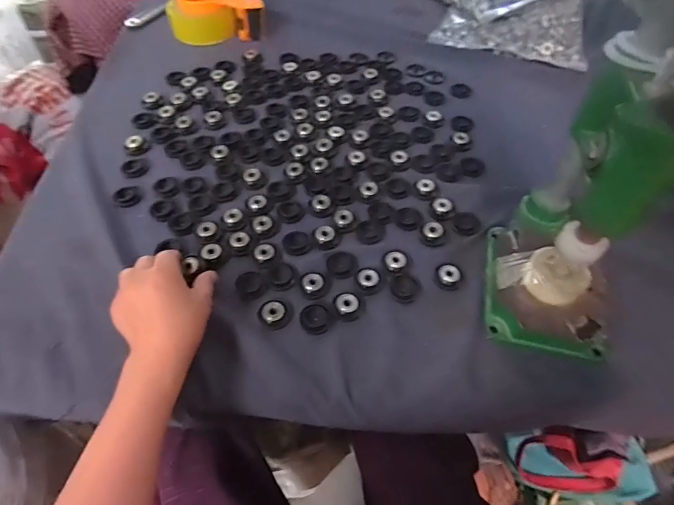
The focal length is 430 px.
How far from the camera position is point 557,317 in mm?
416

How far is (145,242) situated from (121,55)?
445mm

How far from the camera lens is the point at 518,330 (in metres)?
0.420

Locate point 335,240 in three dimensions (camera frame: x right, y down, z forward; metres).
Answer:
(-0.002, -0.015, 0.499)

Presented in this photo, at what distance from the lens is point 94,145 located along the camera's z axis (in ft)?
1.882

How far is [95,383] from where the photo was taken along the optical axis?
39.4 centimetres

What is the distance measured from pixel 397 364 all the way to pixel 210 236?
0.838ft

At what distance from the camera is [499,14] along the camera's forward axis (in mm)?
709

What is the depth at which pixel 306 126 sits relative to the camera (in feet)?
1.980

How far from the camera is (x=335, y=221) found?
20.07 inches

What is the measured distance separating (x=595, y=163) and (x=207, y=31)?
0.674 meters

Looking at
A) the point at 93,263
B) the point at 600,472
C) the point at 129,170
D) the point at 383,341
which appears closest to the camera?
the point at 383,341

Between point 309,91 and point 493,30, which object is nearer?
point 309,91

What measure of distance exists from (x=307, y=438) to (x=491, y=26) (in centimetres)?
75.5

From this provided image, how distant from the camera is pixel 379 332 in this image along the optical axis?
17.15 inches

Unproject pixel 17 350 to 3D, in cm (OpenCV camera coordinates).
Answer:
(-30.9, 9.5, 40.8)

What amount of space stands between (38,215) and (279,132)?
0.315 meters

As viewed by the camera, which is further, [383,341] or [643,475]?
[643,475]

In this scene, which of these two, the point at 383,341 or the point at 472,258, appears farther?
the point at 472,258

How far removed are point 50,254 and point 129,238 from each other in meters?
0.084

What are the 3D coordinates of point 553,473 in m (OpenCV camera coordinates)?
(0.355, 0.362, 0.703)

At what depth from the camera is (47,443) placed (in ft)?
1.572

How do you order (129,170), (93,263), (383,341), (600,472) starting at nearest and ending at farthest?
1. (383,341)
2. (93,263)
3. (129,170)
4. (600,472)
